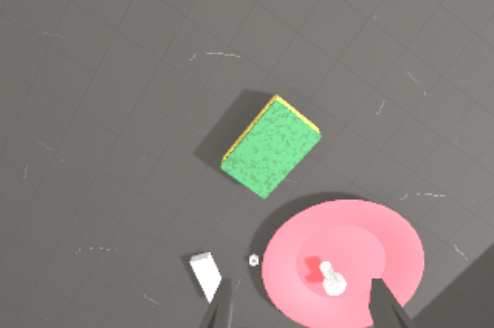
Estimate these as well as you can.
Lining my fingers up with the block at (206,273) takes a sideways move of 10.6 cm to the left.
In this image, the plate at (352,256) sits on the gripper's right.
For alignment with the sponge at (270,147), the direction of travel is left.
